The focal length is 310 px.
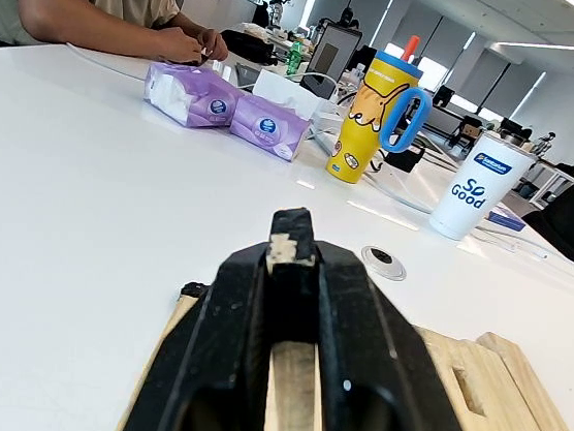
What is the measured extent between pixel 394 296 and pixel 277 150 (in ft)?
1.039

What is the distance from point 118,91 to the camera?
492 millimetres

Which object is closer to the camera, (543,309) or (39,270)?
(39,270)

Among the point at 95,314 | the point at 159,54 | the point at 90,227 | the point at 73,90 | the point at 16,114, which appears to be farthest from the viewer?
the point at 159,54

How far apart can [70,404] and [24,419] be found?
0.057ft

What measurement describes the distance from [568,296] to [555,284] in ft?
0.087

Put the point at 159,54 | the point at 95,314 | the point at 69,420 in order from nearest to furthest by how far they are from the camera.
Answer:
the point at 69,420, the point at 95,314, the point at 159,54

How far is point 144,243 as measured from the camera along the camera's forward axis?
9.64 inches

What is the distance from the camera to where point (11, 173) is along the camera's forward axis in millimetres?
252

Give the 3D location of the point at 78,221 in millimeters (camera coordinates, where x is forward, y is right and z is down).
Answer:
(237, -156, 5)

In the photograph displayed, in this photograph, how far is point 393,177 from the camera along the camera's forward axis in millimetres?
724

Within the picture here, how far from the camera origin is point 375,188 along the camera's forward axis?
60.6 centimetres

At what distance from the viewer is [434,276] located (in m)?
0.397

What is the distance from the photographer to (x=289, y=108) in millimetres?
549

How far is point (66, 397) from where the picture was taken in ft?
0.467

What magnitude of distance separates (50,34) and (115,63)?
11.0 centimetres

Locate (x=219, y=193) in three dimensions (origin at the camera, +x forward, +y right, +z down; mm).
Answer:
(356, -77, -24)

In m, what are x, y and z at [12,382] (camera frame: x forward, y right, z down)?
(0.139, -0.125, 0.076)

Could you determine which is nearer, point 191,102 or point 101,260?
point 101,260

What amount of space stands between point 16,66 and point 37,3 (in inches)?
8.77

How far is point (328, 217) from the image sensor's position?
1.368 ft

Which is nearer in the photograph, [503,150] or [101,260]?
[101,260]

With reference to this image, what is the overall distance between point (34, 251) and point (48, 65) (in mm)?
402
